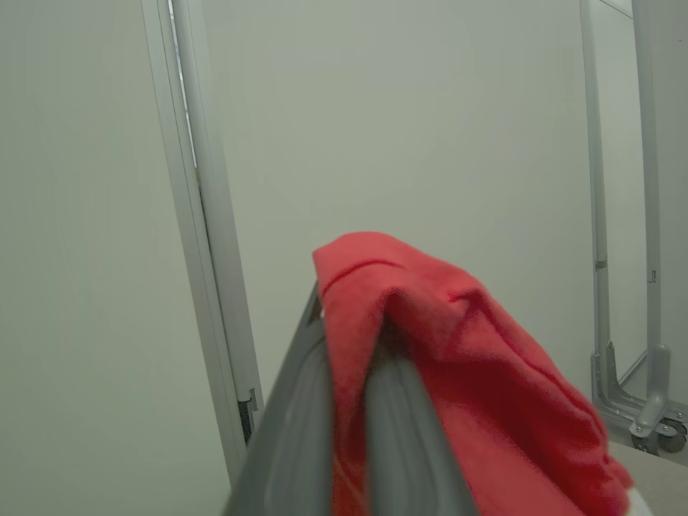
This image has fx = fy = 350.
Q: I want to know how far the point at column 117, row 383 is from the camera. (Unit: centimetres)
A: about 41.7 cm
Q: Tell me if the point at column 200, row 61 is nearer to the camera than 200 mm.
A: no
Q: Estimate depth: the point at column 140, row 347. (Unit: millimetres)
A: about 428 mm
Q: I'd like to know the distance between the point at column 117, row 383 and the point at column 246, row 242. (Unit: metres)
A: about 0.225 m
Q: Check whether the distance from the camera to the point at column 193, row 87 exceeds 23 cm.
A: yes
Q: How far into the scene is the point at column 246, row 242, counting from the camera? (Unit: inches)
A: about 19.3 in
